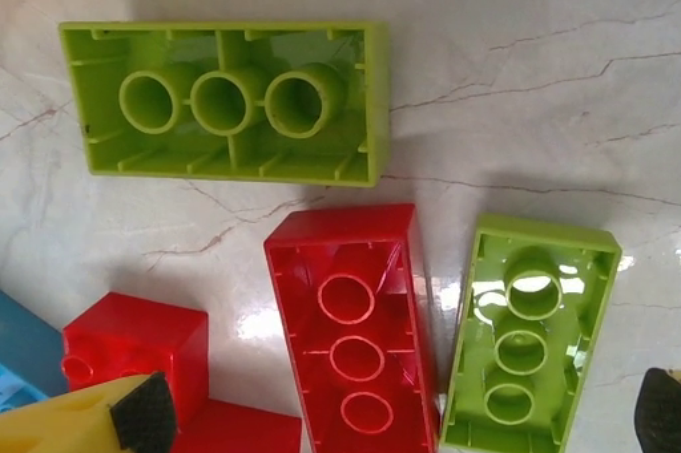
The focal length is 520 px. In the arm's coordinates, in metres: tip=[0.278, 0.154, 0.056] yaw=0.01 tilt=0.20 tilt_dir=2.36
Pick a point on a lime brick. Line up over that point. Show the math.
Lime brick: at (528, 342)
Spot straight below the gripper: (419, 319)
Gap right in the picture ~ 0.026 m
Gap up in the picture ~ -0.011 m
Picture right, in the arm's axes = (cos(yaw), sin(yaw)) = (cos(0.01), sin(0.01)) = (1.000, 0.010)
Picture up, in the arm's axes = (-sin(yaw), cos(yaw)) = (-0.010, 1.000)
Move = gap right * picture right + gap up * picture up = 0.026 * (1.000, 0.010) + (-0.011) * (-0.010, 1.000) = (0.026, -0.011) m
Goal = tip + move = (0.278, 0.154) + (0.026, -0.011) = (0.304, 0.143) m
Distance to move = sqrt(0.026**2 + (-0.011)**2) = 0.028 m
Already lined up (within 0.02 m)? 0.028 >= 0.02, so no
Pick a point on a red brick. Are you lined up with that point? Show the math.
Red brick: at (355, 336)
Spot straight below the gripper: (419, 319)
Gap right in the picture ~ -0.015 m
Gap up in the picture ~ -0.004 m
Picture right, in the arm's axes = (cos(yaw), sin(yaw)) = (cos(0.01), sin(0.01)) = (1.000, 0.010)
Picture up, in the arm's axes = (-sin(yaw), cos(yaw)) = (-0.010, 1.000)
Move = gap right * picture right + gap up * picture up = -0.015 * (1.000, 0.010) + (-0.004) * (-0.010, 1.000) = (-0.015, -0.004) m
Goal = tip + move = (0.278, 0.154) + (-0.015, -0.004) = (0.263, 0.150) m
Distance to move = sqrt((-0.015)**2 + (-0.004)**2) = 0.016 m
Lined up (within 0.02 m)? 0.016 < 0.02, so yes
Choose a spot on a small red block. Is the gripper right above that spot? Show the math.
Small red block: at (137, 342)
Spot straight below the gripper: (419, 319)
Gap right in the picture ~ -0.075 m
Gap up in the picture ~ -0.013 m
Picture right, in the arm's axes = (cos(yaw), sin(yaw)) = (cos(0.01), sin(0.01)) = (1.000, 0.010)
Picture up, in the arm's axes = (-sin(yaw), cos(yaw)) = (-0.010, 1.000)
Move = gap right * picture right + gap up * picture up = -0.075 * (1.000, 0.010) + (-0.013) * (-0.010, 1.000) = (-0.075, -0.014) m
Goal = tip + move = (0.278, 0.154) + (-0.075, -0.014) = (0.203, 0.140) m
Distance to move = sqrt((-0.075)**2 + (-0.014)**2) = 0.076 m
Lined up (within 0.02 m)? 0.076 >= 0.02, so no
